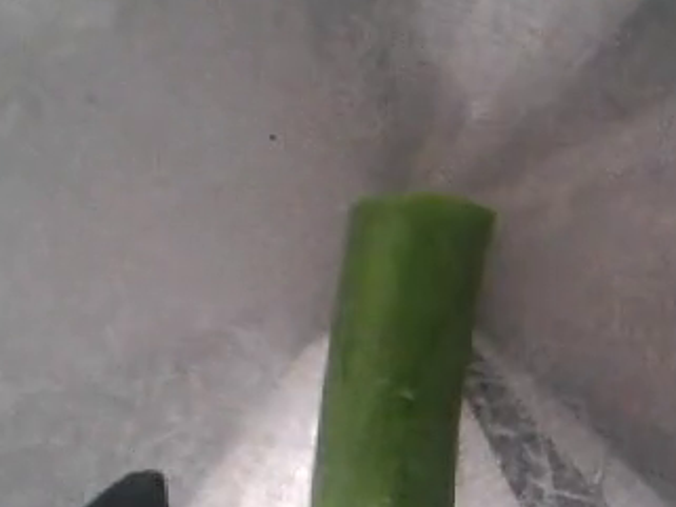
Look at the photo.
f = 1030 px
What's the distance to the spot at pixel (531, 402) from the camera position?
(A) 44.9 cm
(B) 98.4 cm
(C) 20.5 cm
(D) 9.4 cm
C
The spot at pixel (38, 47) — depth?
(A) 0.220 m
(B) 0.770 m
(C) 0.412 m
A
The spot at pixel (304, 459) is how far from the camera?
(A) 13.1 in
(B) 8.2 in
B
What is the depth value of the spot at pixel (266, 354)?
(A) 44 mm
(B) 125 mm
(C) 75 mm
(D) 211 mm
D
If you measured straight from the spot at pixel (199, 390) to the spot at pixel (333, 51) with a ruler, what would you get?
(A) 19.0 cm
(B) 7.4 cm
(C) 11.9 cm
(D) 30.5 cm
B
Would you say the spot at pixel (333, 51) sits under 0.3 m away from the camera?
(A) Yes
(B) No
A
